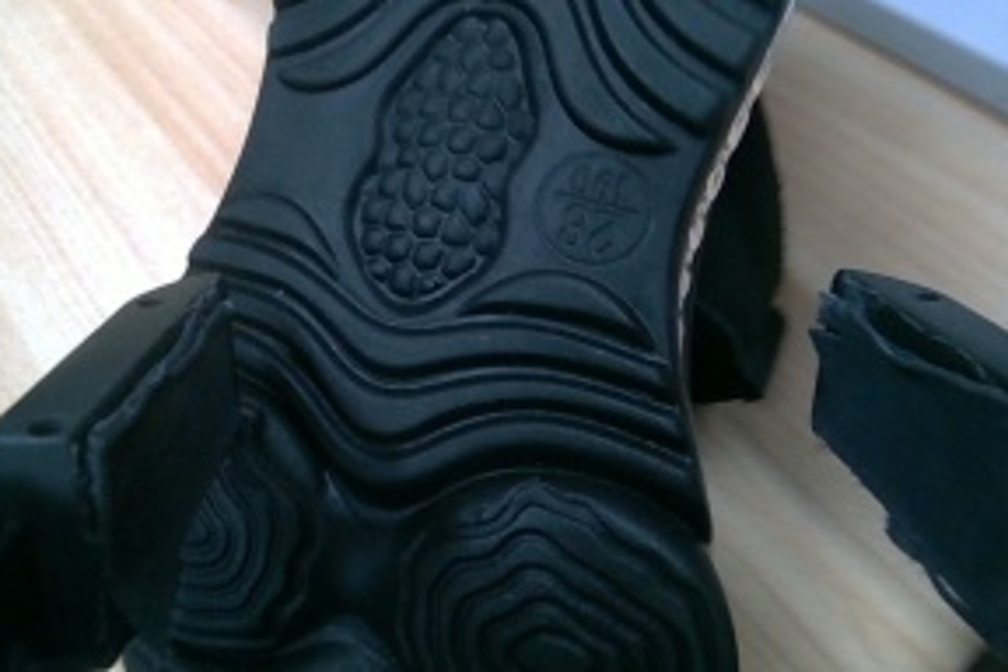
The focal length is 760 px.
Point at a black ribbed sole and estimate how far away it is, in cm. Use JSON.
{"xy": [453, 530], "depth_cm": 10.2}
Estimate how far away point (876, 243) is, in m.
0.151
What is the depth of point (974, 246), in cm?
14.6
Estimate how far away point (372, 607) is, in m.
0.106
